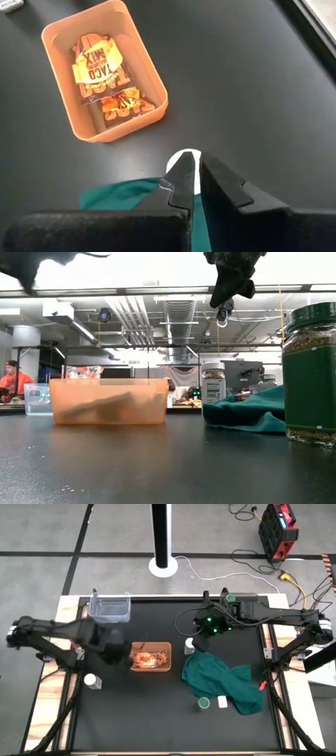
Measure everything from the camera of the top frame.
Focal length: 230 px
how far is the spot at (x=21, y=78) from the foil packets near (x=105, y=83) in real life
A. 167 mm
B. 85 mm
A. 167 mm
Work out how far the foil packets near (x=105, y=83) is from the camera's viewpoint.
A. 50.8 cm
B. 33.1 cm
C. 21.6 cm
B. 33.1 cm
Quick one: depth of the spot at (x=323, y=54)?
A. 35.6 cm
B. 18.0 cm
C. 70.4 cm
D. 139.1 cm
A. 35.6 cm
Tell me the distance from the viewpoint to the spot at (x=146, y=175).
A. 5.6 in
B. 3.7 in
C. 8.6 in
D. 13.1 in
D. 13.1 in
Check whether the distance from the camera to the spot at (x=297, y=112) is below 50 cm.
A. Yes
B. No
A. Yes
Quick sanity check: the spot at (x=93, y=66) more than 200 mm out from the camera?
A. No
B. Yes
B. Yes
